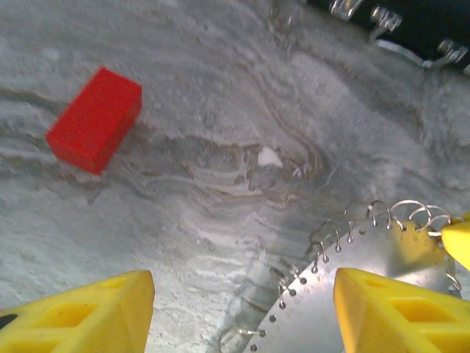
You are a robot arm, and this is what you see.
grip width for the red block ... 1.4 in
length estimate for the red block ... 2.5 in
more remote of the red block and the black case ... the black case
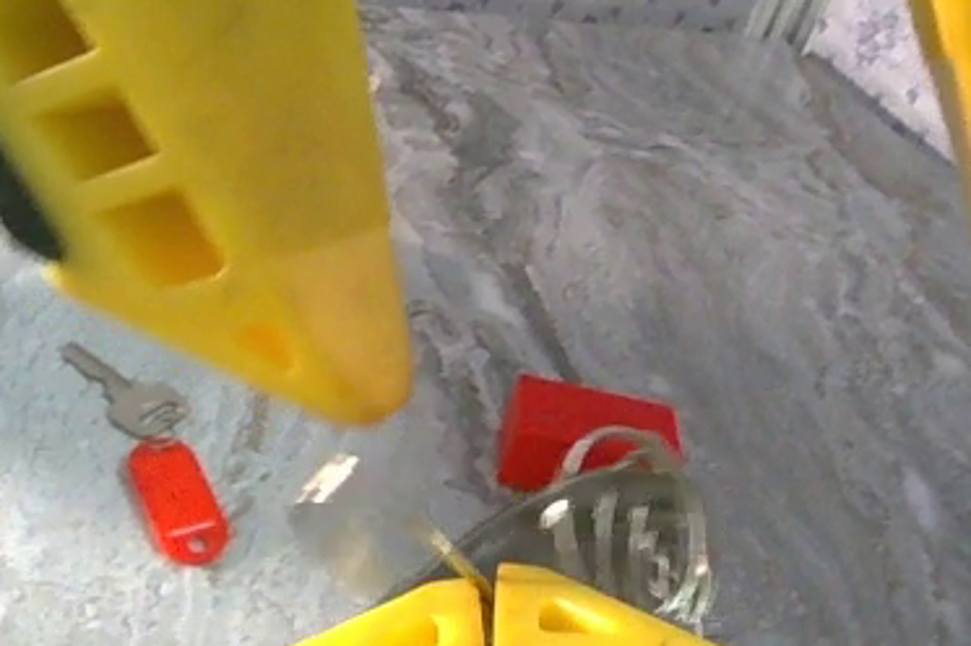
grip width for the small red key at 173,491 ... 0.8 in
